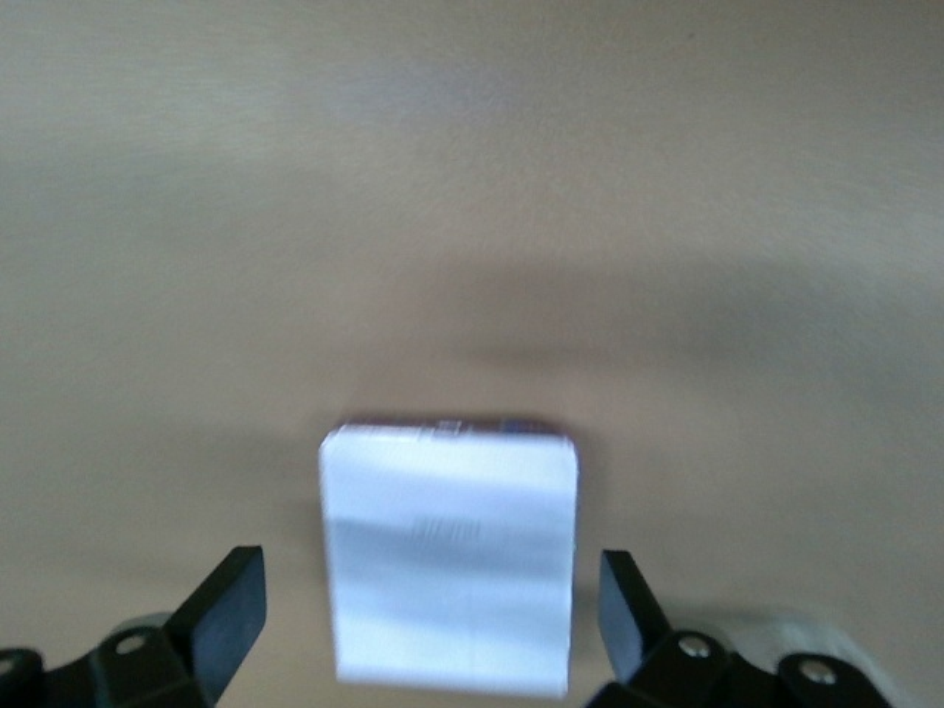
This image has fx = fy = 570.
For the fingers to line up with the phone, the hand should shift 0.3 cm right.
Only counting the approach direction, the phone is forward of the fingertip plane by 0.7 cm.
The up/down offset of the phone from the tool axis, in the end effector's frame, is 1.2 cm up.
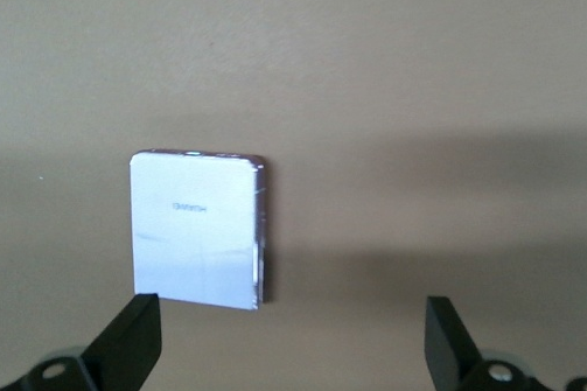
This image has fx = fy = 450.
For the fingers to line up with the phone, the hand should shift 5.8 cm left.
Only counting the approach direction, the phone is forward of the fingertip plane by 8.1 cm.
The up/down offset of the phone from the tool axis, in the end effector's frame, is 2.0 cm up.
